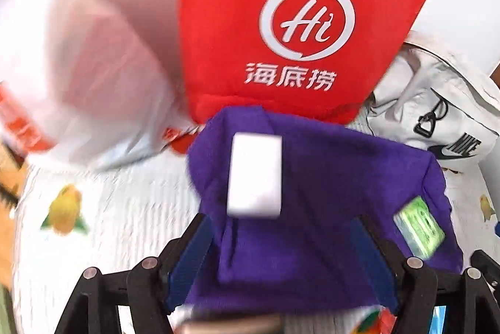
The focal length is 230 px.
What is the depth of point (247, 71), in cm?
21.5
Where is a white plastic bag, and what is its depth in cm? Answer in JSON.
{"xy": [102, 56], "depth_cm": 12.0}
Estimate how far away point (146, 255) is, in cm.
18.2
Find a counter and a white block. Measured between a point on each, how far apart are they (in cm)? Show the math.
Counter: at (131, 215), depth ≈ 19.8 cm
White block: at (254, 174), depth ≈ 21.6 cm
Difference across the image ≈ 14.3 cm
Depth difference = 21.6 - 19.8 = 1.8 cm
Distance = sqrt(difference across the image^2 + depth difference^2) = sqrt(14.3^2 + 1.8^2) = 14.4 cm
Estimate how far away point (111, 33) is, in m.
0.12
